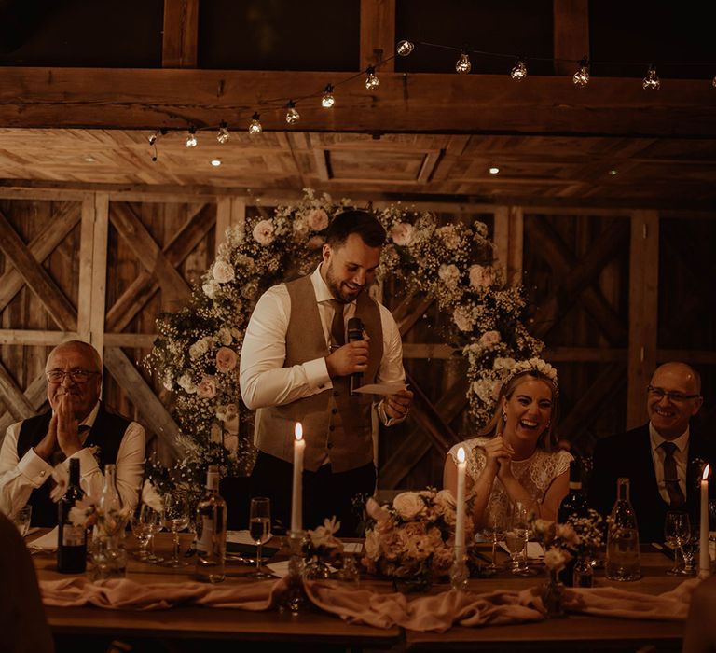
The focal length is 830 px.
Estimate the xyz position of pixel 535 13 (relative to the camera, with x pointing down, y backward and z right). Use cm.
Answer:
(-167, -443, 95)

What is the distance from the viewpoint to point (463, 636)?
6.19 ft

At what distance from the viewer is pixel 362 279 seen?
3436mm

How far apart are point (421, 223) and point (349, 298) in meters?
2.08

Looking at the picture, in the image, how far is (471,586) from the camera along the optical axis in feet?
7.54

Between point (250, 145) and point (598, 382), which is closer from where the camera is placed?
point (250, 145)

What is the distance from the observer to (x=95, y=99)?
4332mm

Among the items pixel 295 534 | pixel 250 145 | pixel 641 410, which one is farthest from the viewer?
pixel 641 410

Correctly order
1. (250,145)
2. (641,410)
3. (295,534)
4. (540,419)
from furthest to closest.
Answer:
(641,410)
(250,145)
(540,419)
(295,534)

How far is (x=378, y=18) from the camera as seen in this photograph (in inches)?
171

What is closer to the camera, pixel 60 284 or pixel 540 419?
pixel 540 419

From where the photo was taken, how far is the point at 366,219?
3.42m

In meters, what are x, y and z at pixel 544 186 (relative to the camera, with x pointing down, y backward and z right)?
(-0.97, -5.76, 1.30)

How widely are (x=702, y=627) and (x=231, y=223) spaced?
5.23 meters

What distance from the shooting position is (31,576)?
150cm

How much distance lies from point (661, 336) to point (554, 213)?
122 cm

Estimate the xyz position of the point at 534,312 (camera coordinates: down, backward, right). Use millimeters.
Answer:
(-94, -5766, 1228)

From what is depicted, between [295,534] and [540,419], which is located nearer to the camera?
[295,534]

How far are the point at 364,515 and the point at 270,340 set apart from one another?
50.4 inches

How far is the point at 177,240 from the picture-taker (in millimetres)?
6273

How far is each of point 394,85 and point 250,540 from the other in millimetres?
2578

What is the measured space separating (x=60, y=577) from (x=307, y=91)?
2.84 metres

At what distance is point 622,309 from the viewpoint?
6.24 metres
